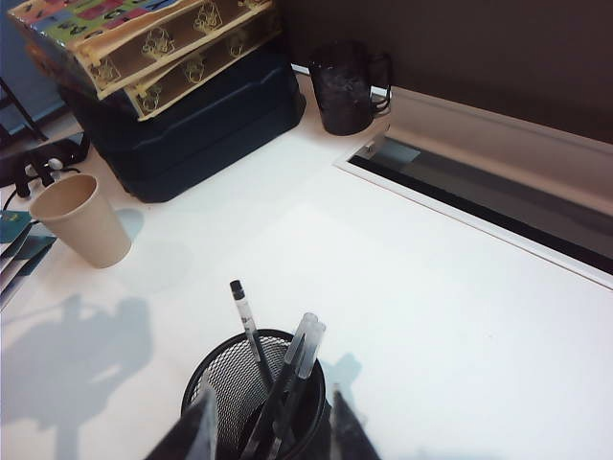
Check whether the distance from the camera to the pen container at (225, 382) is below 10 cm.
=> No
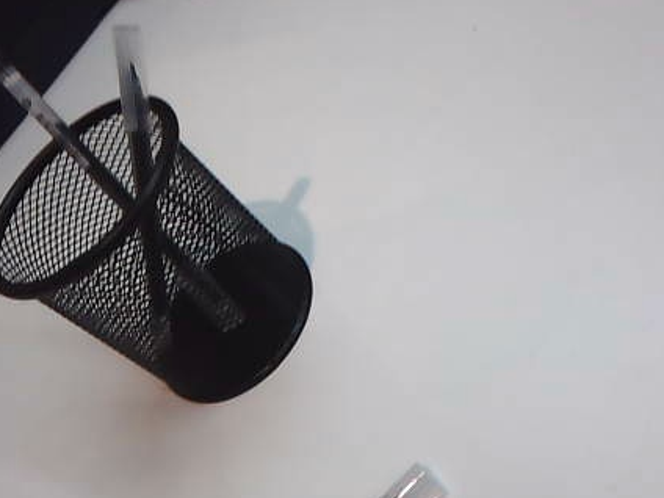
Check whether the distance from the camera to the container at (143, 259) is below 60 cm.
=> Yes
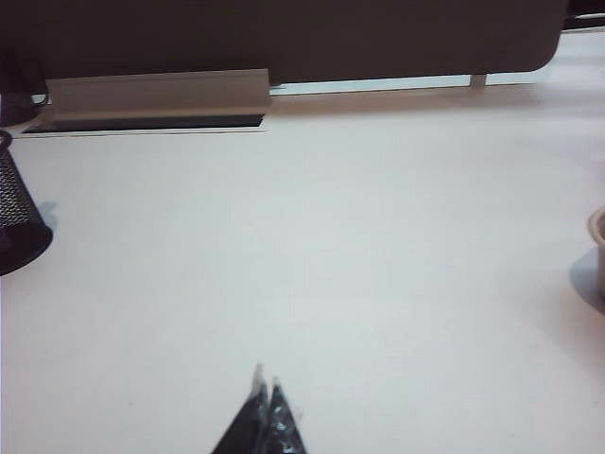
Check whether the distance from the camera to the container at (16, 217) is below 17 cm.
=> No
